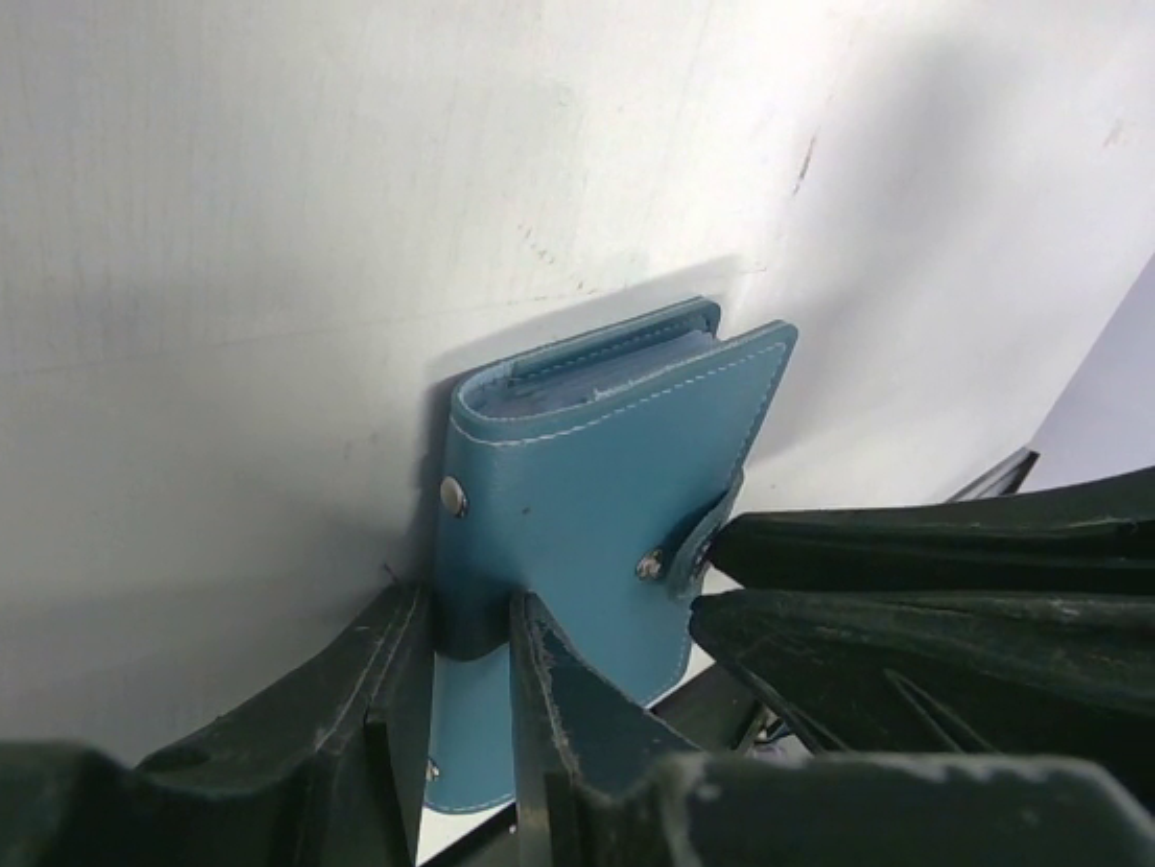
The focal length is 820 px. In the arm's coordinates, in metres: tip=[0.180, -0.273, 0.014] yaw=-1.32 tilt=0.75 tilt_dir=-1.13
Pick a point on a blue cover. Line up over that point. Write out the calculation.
Blue cover: at (596, 448)
Where the gripper would land: (470, 598)
Gap right in the image ≈ 0.022 m
Gap up in the image ≈ 0.028 m
Image right, in the arm's axes = (cos(yaw), sin(yaw)) = (cos(-1.32), sin(-1.32)) = (0.248, -0.969)
Image up, in the arm's axes = (-sin(yaw), cos(yaw)) = (0.969, 0.248)
Move = gap right × image right + gap up × image up = 0.022 × (0.248, -0.969) + 0.028 × (0.969, 0.248) = (0.033, -0.014) m
New position = tip + move = (0.180, -0.273) + (0.033, -0.014) = (0.213, -0.287) m
Distance to move = √(0.033² + (-0.014)²) = 0.036 m
Lined up to begin with (within 0.02 m)? 0.036 ≥ 0.02, so no
